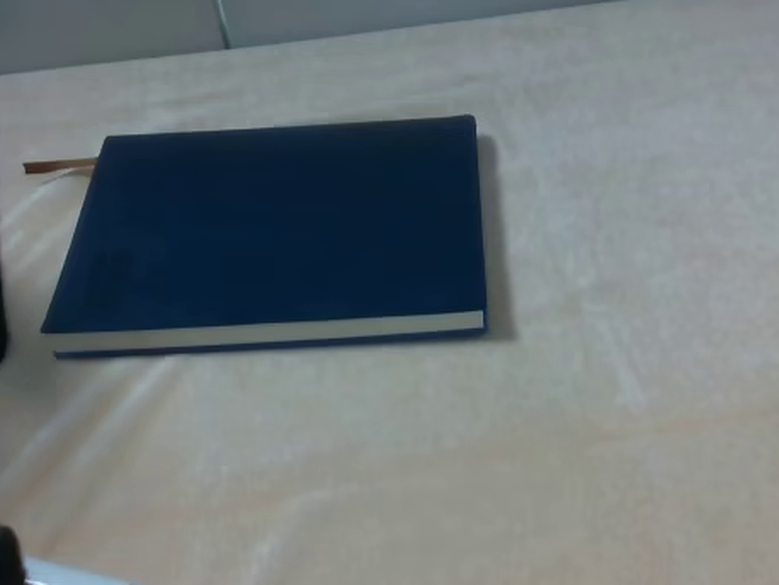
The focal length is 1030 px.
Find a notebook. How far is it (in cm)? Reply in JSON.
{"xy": [298, 235], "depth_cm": 52.1}
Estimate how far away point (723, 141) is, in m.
0.571
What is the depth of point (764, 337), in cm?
47.1
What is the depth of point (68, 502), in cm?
44.1
